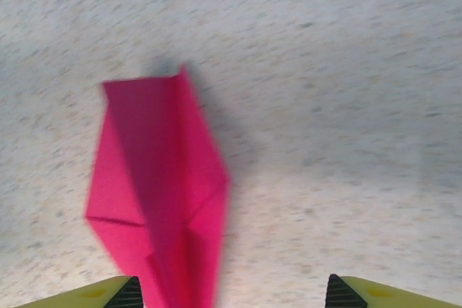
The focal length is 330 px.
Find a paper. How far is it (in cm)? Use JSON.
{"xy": [156, 203], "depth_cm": 19.7}
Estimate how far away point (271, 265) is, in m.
0.21
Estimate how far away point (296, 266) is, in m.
0.21
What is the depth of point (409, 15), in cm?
22.2
